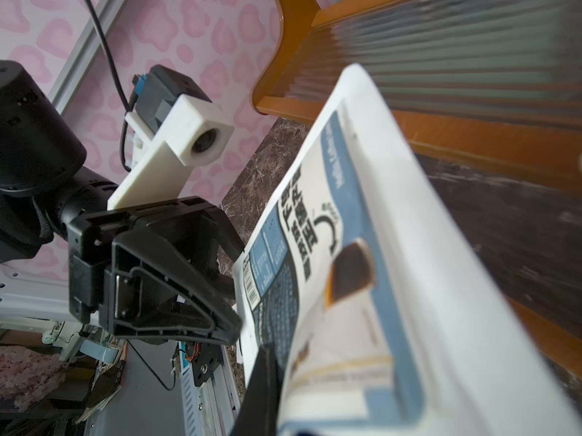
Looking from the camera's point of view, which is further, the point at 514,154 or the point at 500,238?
the point at 500,238

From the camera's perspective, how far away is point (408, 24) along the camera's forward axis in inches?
8.23

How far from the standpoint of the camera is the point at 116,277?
0.124 m

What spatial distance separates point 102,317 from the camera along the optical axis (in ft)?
0.456

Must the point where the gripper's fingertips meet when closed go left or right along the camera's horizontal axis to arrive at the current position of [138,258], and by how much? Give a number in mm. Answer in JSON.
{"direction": "left", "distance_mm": 76}

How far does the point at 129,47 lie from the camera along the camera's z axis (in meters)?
0.507

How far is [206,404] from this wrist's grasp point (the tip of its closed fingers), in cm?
39.2

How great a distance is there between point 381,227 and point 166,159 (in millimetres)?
134

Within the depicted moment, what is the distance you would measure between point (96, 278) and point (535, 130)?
0.222 meters

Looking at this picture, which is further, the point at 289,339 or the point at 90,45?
the point at 90,45

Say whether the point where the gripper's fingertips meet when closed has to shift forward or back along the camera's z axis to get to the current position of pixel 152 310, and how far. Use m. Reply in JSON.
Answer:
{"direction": "forward", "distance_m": 0.042}

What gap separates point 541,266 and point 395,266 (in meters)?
0.235

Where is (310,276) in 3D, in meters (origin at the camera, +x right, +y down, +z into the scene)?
(0.007, 0.019, 0.084)

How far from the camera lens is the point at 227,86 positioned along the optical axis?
0.619 meters

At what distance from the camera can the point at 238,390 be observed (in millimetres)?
360

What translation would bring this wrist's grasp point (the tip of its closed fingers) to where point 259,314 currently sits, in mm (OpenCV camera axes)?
(-10, -10, 14)

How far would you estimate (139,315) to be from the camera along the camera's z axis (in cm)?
13.4

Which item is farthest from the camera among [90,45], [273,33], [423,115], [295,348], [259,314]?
[273,33]

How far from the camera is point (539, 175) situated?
102 millimetres

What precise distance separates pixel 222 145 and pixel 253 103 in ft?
0.693

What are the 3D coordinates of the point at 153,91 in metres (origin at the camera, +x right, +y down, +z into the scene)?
(-0.077, -0.066, 0.133)

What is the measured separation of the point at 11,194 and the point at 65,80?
0.459 meters

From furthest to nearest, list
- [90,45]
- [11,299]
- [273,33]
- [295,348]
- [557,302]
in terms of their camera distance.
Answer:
[273,33] → [90,45] → [11,299] → [557,302] → [295,348]

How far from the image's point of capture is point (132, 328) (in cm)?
13.2

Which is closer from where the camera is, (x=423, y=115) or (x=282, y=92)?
(x=423, y=115)

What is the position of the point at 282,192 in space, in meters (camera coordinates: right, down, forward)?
(-0.004, -0.011, 0.116)

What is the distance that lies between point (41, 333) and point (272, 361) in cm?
151.0
